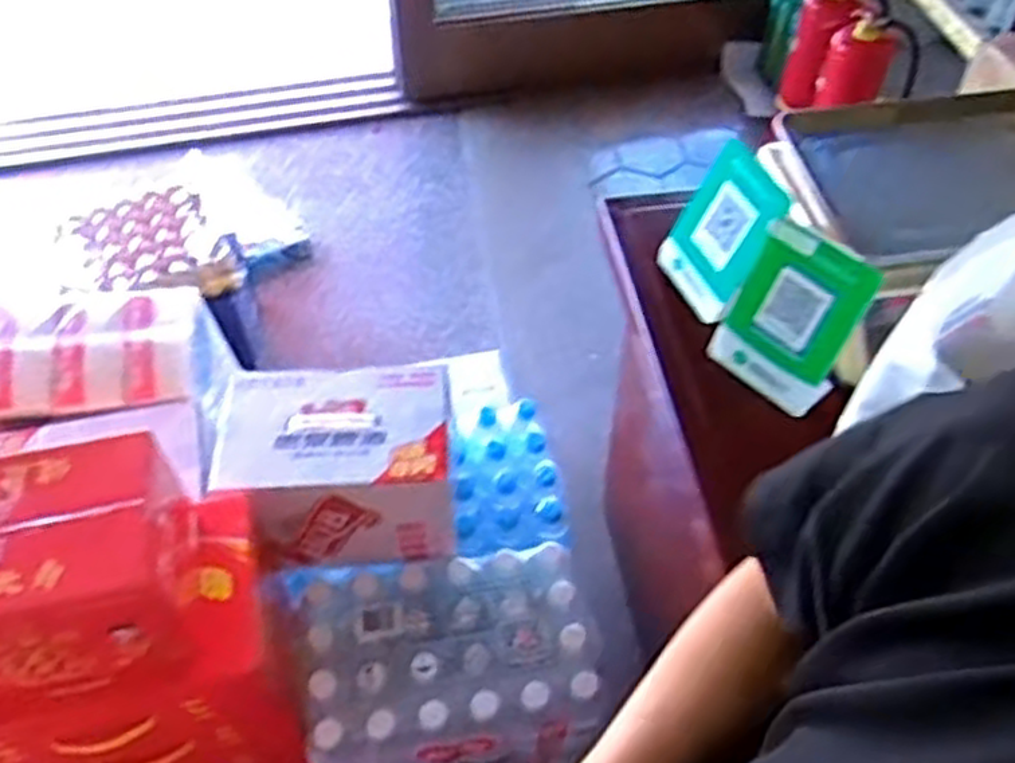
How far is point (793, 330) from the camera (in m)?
0.841
